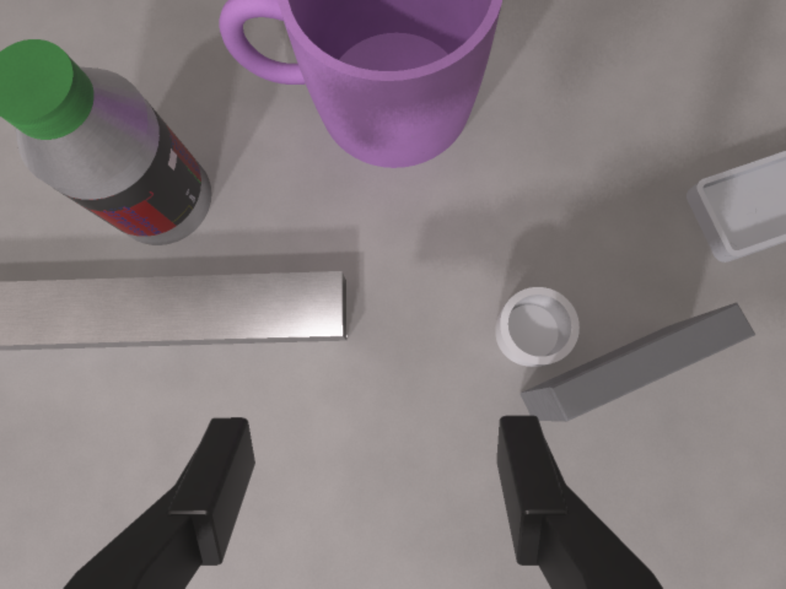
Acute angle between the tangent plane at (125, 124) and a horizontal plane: 59 deg
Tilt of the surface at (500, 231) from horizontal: 0 deg
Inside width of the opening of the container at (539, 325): 0.027 metres
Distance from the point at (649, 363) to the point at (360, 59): 0.207 metres
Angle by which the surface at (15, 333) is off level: 0 deg
